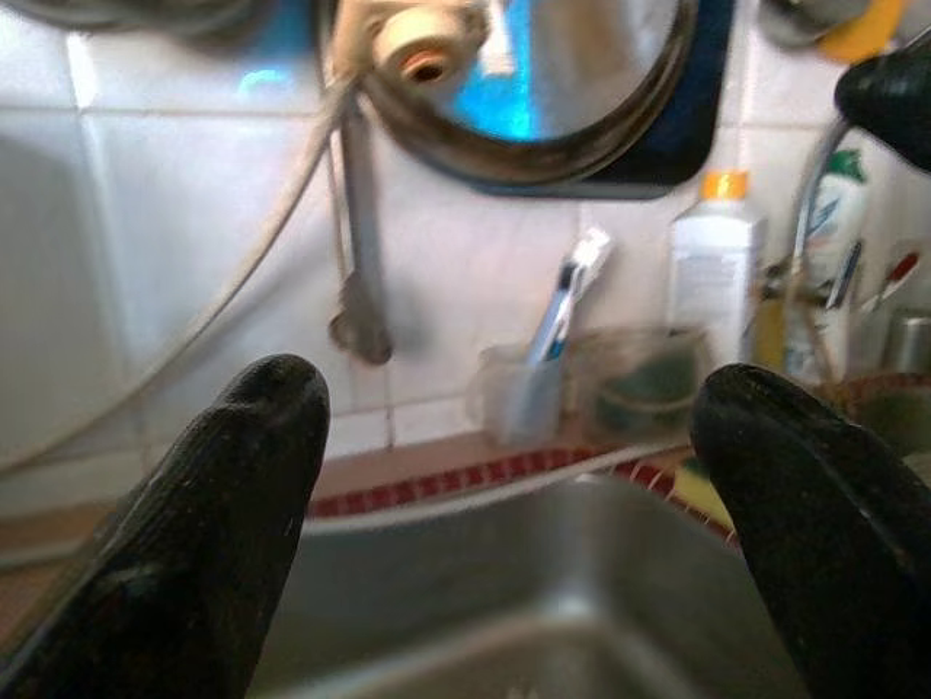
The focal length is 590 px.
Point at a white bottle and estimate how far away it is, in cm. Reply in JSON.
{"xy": [719, 236], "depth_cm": 49.8}
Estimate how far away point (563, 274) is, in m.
0.440
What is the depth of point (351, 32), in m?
0.260
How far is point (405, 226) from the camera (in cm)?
47.0
